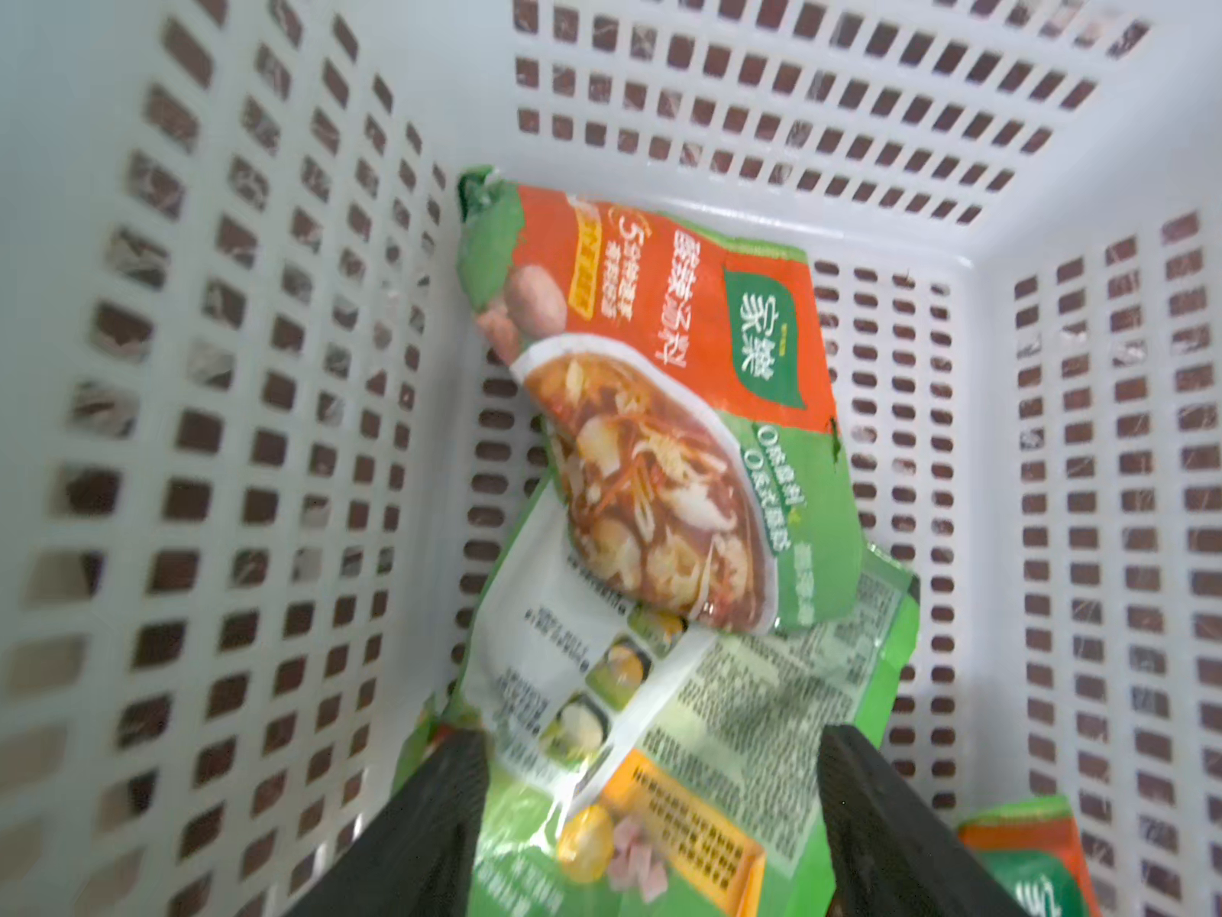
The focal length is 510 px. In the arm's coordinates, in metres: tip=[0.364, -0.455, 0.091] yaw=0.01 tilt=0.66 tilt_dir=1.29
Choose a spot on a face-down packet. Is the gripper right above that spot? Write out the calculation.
Face-down packet: pixel (632, 714)
Going straight down, the gripper lands at: (615, 686)
Error right in the picture ≈ 0.006 m
Error up in the picture ≈ -0.008 m
Picture right, in the arm's axes = (cos(yaw), sin(yaw)) = (cos(0.01), sin(0.01)) = (1.000, 0.010)
Picture up, in the arm's axes = (-sin(yaw), cos(yaw)) = (-0.010, 1.000)
Move = error right × picture right + error up × picture up = 0.006 × (1.000, 0.010) + (-0.008) × (-0.010, 1.000) = (0.006, -0.008) m
New position = tip + move = (0.364, -0.455) + (0.006, -0.008) = (0.370, -0.463) m
Distance to move = √(0.006² + (-0.008)²) = 0.010 m
Lined up (within 0.02 m)? 0.010 < 0.02, so yes
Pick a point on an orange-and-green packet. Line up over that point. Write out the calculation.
Orange-and-green packet: pixel (657, 413)
Going straight down, the gripper lands at: (615, 686)
Error right in the picture ≈ 0.011 m
Error up in the picture ≈ 0.069 m
Picture right, in the arm's axes = (cos(yaw), sin(yaw)) = (cos(0.01), sin(0.01)) = (1.000, 0.010)
Picture up, in the arm's axes = (-sin(yaw), cos(yaw)) = (-0.010, 1.000)
Move = error right × picture right + error up × picture up = 0.011 × (1.000, 0.010) + 0.069 × (-0.010, 1.000) = (0.010, 0.069) m
New position = tip + move = (0.364, -0.455) + (0.010, 0.069) = (0.374, -0.386) m
Distance to move = √(0.010² + 0.069²) = 0.070 m
Already lined up (within 0.02 m)? 0.070 ≥ 0.02, so no
